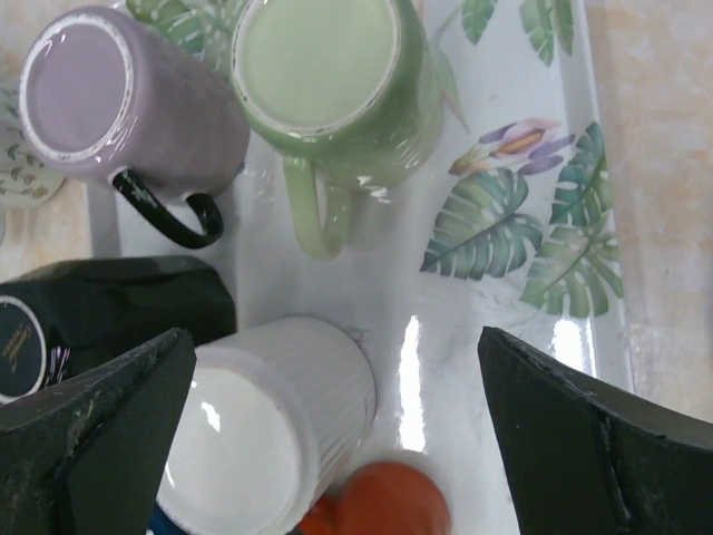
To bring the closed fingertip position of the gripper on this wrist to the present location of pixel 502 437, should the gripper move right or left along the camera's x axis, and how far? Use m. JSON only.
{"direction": "right", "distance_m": 0.046}

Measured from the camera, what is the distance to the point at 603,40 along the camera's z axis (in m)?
0.248

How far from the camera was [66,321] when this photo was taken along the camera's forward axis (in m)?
0.200

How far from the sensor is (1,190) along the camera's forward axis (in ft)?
0.988

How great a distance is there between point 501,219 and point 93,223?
0.862 feet

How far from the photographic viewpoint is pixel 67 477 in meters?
0.080

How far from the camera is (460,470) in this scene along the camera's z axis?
0.864 feet

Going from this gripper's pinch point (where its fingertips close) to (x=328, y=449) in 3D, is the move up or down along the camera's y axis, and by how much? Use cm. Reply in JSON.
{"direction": "down", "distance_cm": 5.3}

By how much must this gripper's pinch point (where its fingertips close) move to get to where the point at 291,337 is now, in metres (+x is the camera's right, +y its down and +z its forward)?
(-0.025, 0.012, 0.084)

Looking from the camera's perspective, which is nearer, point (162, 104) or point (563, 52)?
point (162, 104)

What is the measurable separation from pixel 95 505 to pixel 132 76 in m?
0.188

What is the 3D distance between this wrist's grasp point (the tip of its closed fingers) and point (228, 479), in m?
0.088

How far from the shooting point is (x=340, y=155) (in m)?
0.200

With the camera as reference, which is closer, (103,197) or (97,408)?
(97,408)

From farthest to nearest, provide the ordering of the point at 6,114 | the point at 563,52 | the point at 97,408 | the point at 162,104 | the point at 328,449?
1. the point at 6,114
2. the point at 563,52
3. the point at 162,104
4. the point at 328,449
5. the point at 97,408

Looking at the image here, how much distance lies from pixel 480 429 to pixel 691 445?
0.208 m

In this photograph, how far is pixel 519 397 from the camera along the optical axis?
117 millimetres

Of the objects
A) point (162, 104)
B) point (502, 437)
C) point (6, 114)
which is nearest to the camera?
point (502, 437)

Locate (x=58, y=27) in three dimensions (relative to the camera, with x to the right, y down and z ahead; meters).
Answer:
(-0.143, -0.115, 0.226)

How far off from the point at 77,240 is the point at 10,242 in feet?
0.209

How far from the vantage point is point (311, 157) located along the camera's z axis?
0.654ft

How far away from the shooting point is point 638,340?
245 millimetres

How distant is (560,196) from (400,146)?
9.1cm

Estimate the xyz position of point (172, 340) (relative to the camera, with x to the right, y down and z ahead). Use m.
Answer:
(-0.050, 0.020, 0.130)

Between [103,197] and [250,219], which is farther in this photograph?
[103,197]

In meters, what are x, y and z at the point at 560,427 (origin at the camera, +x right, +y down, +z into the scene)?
(0.040, 0.032, 0.095)
